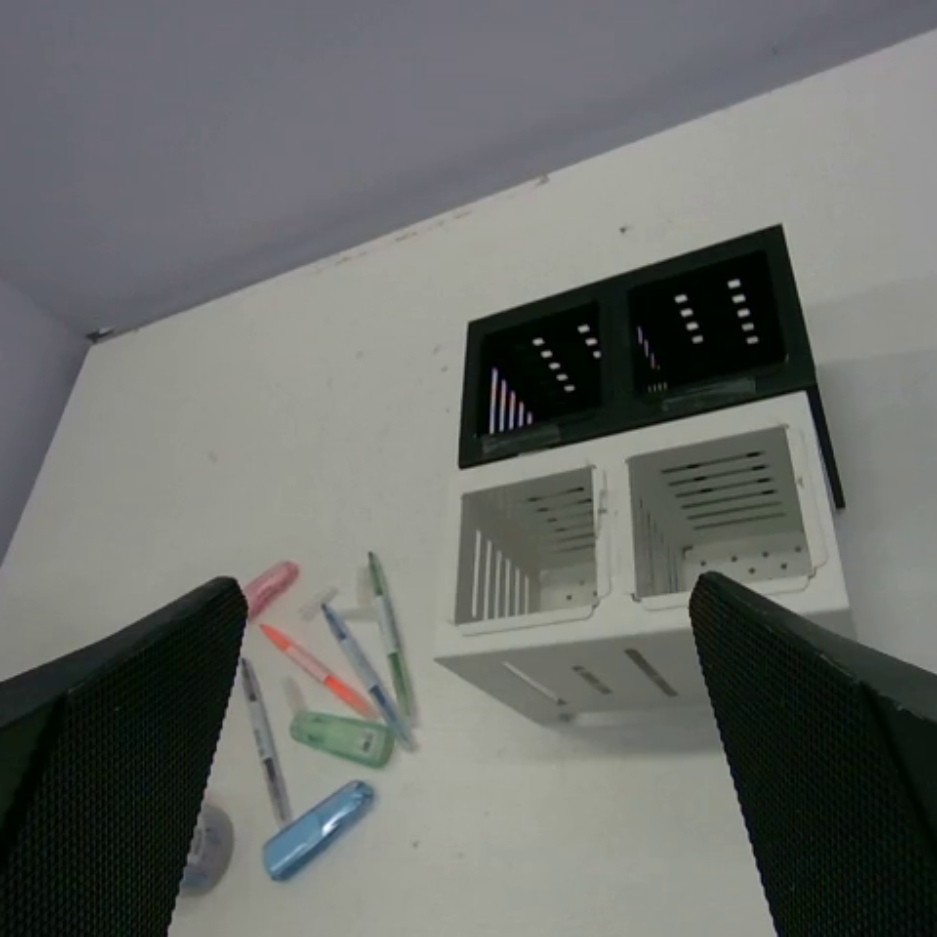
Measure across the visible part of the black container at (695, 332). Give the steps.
Real span ≈ 18.6 cm
Edges: (459, 445), (813, 365)
Span in the image = √((813 − 459)² + (445 − 365)²) = 363 px
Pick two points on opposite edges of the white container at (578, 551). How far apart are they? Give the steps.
Real span ≈ 18.4 cm
Edges: (438, 618), (832, 527)
Span in the image = √((832 − 438)² + (618 − 527)²) = 404 px
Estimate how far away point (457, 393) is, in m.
0.642
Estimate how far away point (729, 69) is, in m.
0.663
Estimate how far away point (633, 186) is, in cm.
66.2
